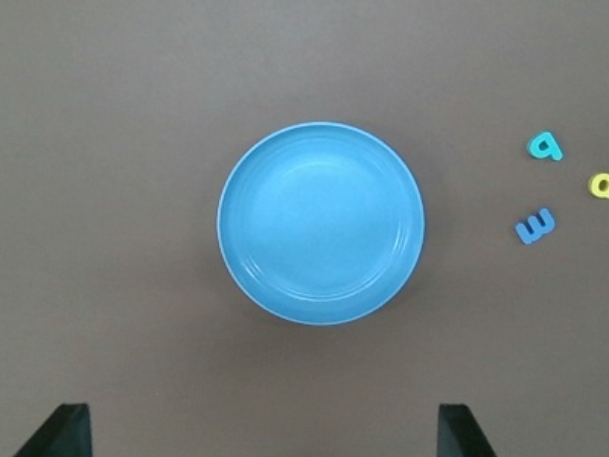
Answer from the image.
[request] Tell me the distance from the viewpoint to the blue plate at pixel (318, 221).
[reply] Estimated at 58.3cm.
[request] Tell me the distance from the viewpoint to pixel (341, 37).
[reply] Estimated at 55.3cm.
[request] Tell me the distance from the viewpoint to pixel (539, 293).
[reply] Estimated at 60.3cm.
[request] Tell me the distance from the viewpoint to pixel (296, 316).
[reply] Estimated at 58.5cm.
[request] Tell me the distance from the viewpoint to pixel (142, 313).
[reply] Estimated at 60.6cm.
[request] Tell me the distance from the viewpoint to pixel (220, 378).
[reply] Estimated at 62.0cm.
